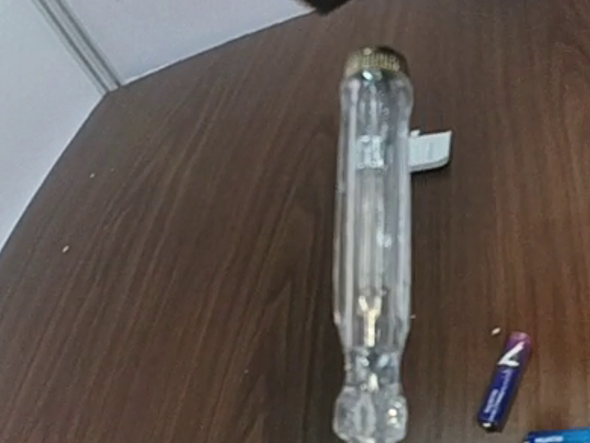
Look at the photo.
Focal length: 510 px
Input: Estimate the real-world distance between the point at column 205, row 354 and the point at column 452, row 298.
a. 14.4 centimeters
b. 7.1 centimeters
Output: a. 14.4 centimeters
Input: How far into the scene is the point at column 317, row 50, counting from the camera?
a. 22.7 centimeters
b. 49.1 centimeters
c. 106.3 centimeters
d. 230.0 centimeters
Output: b. 49.1 centimeters
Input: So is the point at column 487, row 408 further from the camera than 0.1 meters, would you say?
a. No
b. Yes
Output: b. Yes
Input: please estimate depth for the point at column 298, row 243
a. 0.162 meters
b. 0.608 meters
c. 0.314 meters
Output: c. 0.314 meters
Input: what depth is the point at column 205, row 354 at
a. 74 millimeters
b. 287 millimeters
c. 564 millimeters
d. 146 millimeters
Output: b. 287 millimeters
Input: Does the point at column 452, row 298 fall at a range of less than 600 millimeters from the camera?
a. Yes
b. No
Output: a. Yes
